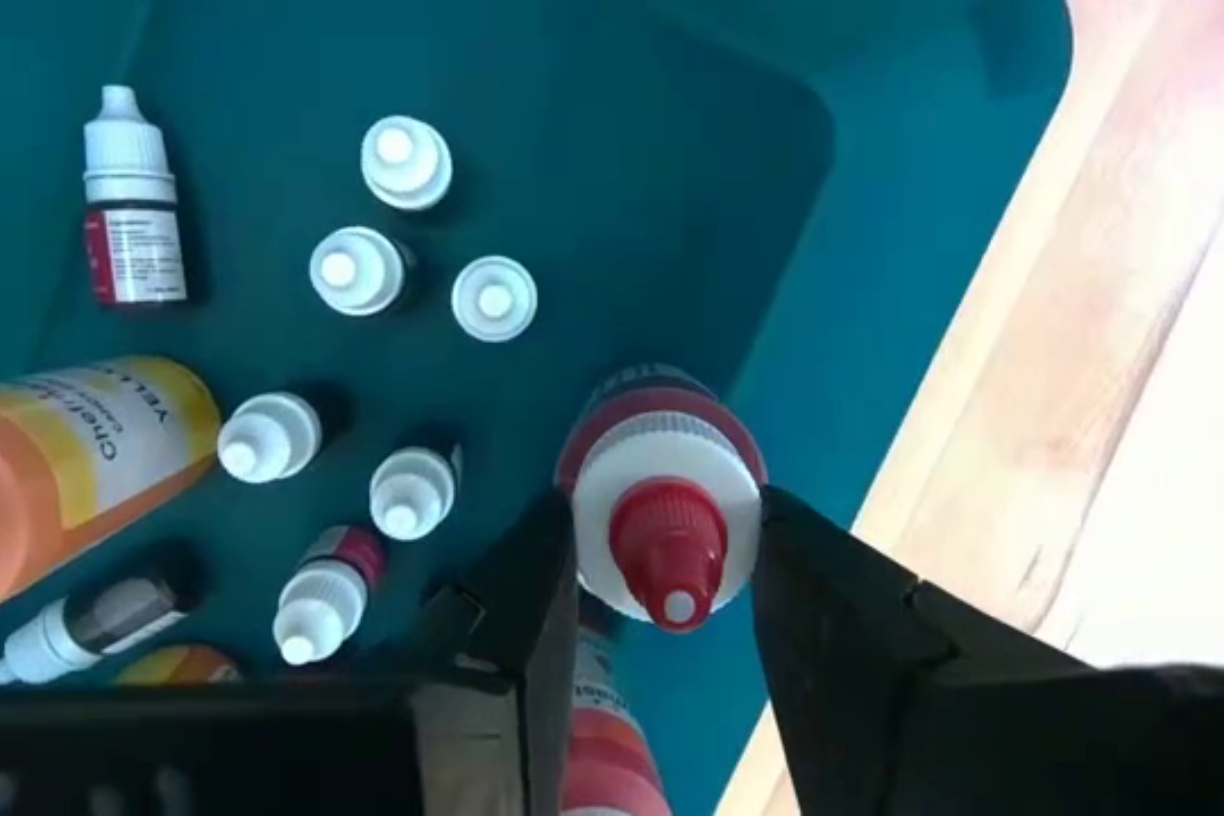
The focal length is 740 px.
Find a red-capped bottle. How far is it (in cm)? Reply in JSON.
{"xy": [658, 499], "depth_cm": 10.2}
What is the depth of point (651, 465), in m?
0.11
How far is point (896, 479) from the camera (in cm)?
21.4
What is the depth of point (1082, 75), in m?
0.20
